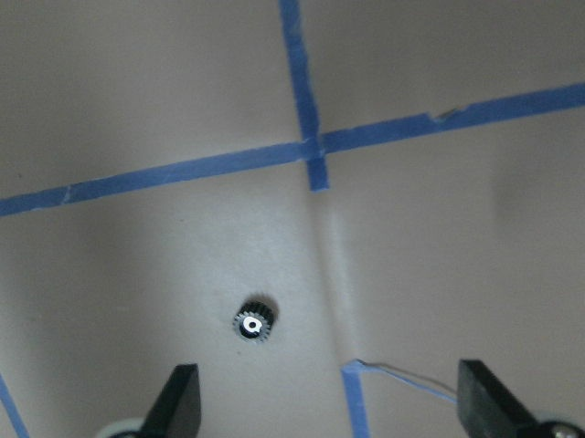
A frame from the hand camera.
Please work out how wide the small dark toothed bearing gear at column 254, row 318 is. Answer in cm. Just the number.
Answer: 2.0
